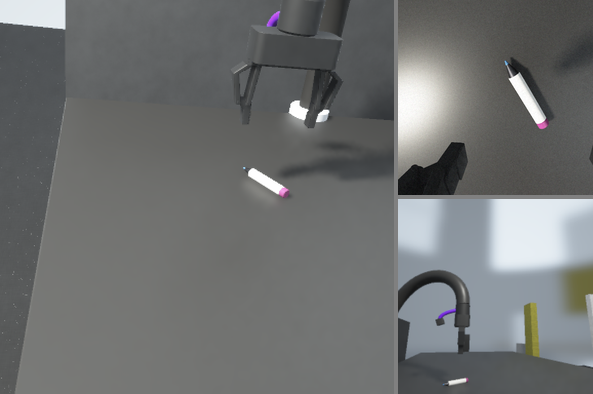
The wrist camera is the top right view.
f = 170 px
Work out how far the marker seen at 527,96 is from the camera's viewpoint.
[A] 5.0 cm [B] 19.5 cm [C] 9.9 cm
B
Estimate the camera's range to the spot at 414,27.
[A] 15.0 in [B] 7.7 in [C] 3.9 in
B
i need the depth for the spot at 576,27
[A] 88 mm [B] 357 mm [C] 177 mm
C
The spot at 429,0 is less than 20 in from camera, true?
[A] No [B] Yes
B
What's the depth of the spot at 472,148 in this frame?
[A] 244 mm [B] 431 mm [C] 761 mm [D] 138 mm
A
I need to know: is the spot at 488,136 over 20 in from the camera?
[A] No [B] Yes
A
